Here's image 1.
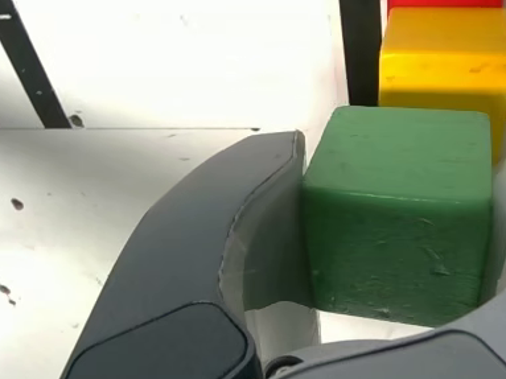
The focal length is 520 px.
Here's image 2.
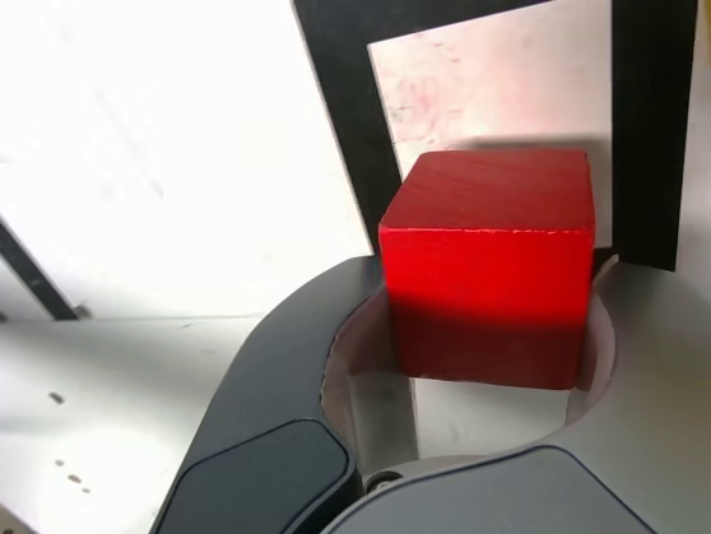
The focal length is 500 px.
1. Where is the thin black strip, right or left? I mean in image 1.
Left.
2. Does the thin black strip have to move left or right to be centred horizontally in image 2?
Left.
